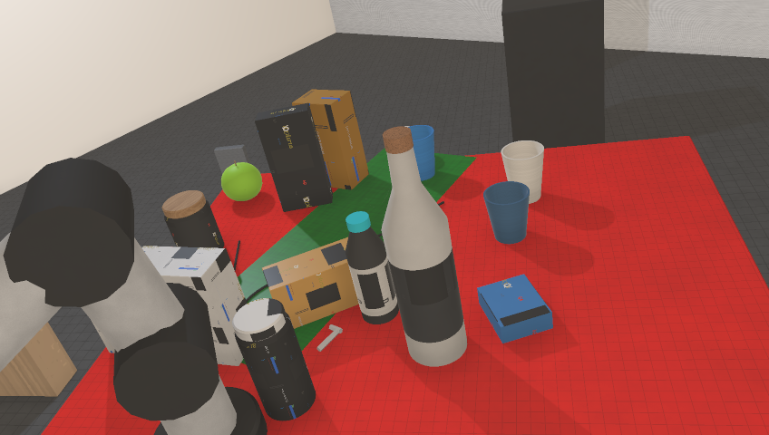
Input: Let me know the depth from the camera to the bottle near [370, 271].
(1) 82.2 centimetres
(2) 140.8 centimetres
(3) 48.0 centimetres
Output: 1
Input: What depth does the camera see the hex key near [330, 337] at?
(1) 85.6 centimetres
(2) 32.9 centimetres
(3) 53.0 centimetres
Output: 1
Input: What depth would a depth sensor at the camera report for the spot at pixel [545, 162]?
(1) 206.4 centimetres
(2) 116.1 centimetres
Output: 2
